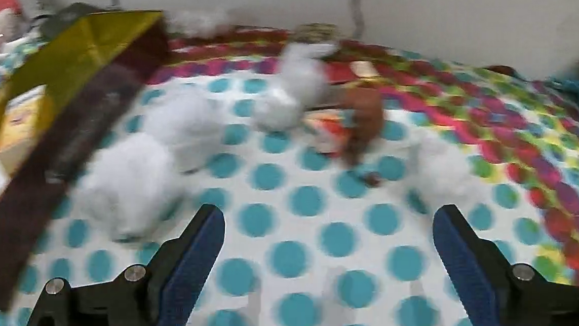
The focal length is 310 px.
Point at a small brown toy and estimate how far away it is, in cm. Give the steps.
Location: (364, 102)
Endpoints: (360, 87), (363, 151)
Size in pixels = √((363 - 360)² + (151 - 87)²) = 64 px
Physical size ≈ 4.8 cm
Distance = focal length · physical size / size in pixels = 310 · 4.8 / 64 = 23.2 cm
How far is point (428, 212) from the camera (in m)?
0.203
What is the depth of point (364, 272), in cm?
17.1
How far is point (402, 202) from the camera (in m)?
0.210
